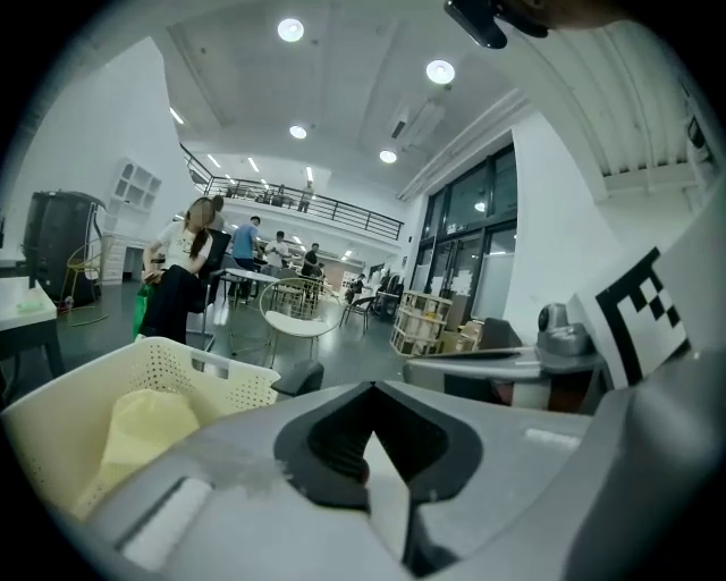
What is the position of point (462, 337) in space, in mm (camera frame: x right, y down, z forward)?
(1174, 512, 1987)

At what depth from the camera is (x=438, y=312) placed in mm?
2290

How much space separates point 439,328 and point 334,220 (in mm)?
5040

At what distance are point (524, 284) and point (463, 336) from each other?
1088 mm

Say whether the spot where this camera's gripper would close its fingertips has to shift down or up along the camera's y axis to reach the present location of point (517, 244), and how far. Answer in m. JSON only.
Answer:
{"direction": "up", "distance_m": 0.799}

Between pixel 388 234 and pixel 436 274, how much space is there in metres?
2.705

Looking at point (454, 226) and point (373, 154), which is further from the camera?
point (373, 154)

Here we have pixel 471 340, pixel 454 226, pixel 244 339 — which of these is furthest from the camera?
pixel 454 226

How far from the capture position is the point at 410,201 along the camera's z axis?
19.892 ft

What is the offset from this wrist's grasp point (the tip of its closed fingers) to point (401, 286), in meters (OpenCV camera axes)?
(0.955, -0.371, 5.018)

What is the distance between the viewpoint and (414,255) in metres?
5.340

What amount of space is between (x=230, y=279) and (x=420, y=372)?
3416 millimetres

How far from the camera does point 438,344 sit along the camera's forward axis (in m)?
2.274

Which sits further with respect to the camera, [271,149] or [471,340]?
[271,149]

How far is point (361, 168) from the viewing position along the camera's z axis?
528.9 cm

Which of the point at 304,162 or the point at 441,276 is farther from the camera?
the point at 304,162

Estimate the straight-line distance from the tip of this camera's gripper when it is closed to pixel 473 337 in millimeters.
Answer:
2388

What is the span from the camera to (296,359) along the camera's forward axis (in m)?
1.477

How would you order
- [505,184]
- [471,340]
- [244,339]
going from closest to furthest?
[244,339] < [471,340] < [505,184]

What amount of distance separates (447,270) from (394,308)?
5.994ft

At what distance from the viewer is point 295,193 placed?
5639 millimetres

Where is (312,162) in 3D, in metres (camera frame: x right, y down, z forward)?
(-2.072, -4.926, 5.183)

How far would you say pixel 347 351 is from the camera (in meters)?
2.010

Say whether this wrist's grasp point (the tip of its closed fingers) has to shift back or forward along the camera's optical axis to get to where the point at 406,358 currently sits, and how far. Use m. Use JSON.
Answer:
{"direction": "forward", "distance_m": 2.117}

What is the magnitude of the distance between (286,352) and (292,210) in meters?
5.437

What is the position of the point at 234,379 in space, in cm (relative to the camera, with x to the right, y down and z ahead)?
(-20.7, 12.7, 20.9)

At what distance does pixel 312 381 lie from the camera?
0.689 feet
